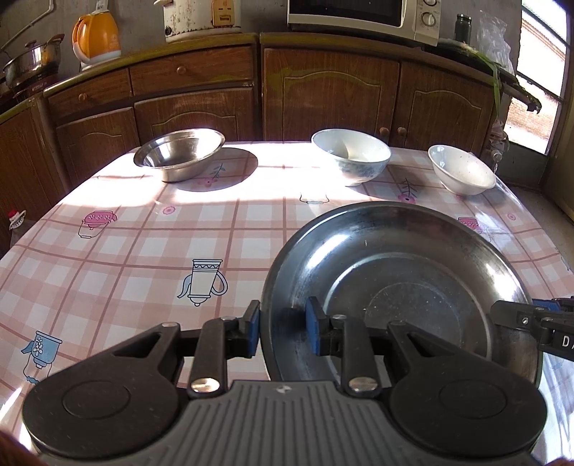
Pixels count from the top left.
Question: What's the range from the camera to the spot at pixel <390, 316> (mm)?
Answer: About 172 millimetres from the camera.

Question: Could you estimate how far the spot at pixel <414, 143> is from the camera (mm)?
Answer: Looks like 719 millimetres.

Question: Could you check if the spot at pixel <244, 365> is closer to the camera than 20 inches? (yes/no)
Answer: Yes.

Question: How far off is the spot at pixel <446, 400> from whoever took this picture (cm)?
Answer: 4.7 centimetres or so.

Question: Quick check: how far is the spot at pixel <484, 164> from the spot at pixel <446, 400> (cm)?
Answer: 57.0 centimetres

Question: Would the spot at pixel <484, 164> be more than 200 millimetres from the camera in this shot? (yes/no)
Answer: Yes.

